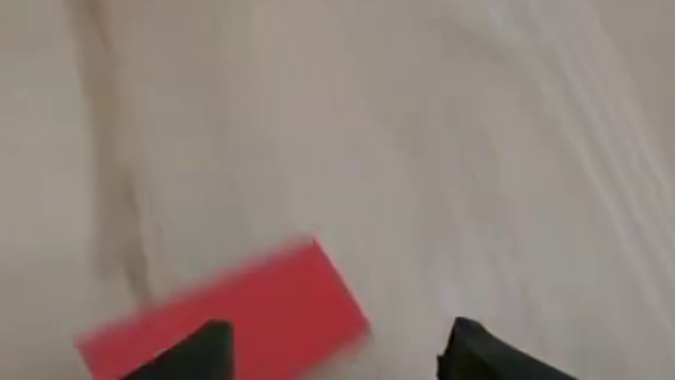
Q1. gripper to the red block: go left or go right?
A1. Left

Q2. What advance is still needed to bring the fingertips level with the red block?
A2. 50 mm

